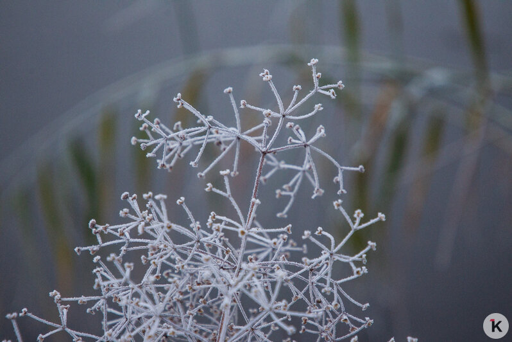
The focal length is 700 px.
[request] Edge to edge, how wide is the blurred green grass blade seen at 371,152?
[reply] Measured across, the blurred green grass blade seen at 371,152 comes to 1.6 centimetres.
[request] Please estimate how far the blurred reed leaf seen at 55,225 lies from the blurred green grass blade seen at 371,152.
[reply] The 3D distance between the blurred reed leaf seen at 55,225 and the blurred green grass blade seen at 371,152 comes to 27.5 centimetres.
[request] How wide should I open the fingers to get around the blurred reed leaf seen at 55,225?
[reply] The blurred reed leaf seen at 55,225 has a width of 1.5 centimetres.
